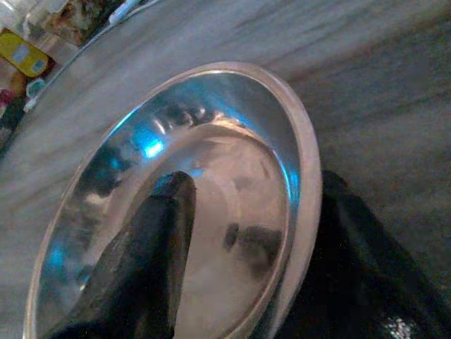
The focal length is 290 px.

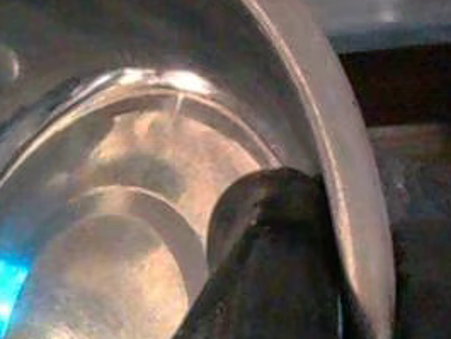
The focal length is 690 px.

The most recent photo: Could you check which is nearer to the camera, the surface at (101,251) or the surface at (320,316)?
The surface at (320,316), it seems.
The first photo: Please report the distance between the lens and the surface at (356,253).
It's roughly 6.1 centimetres from the lens.
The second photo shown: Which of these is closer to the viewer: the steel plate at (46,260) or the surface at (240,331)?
The surface at (240,331) is nearer the lens.
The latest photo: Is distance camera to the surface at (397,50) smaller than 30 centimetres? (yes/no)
no
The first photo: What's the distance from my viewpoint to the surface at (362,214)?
Approximately 7.0 centimetres.
